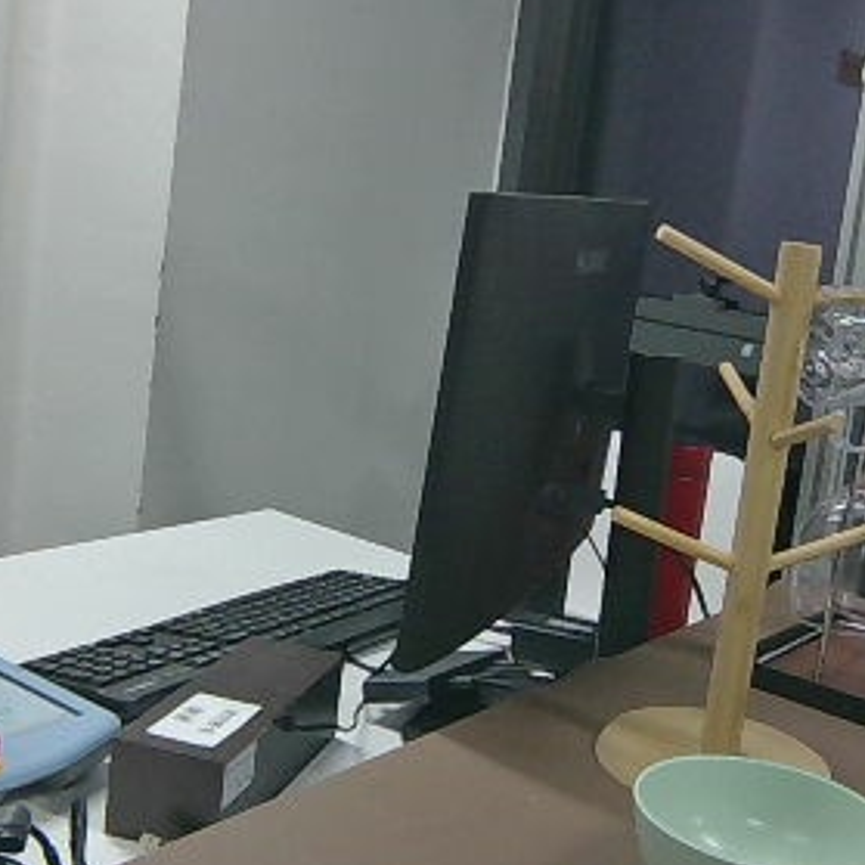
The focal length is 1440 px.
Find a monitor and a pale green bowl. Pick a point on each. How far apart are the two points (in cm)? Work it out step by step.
Monitor: pixel (547, 286), depth ≈ 105.7 cm
Pale green bowl: pixel (717, 863), depth ≈ 67.5 cm
Difference in the image plane ≈ 29.9 cm
Depth difference = 105.7 − 67.5 = 38.2 cm
Straight-line distance = √(difference in the image plane² + depth difference²) = √(29.9² + 38.2²) = 48.5 cm
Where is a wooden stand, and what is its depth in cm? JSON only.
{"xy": [643, 736], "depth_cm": 94.8}
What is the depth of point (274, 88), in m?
2.562
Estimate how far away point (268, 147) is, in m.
2.571
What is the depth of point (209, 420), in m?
2.553
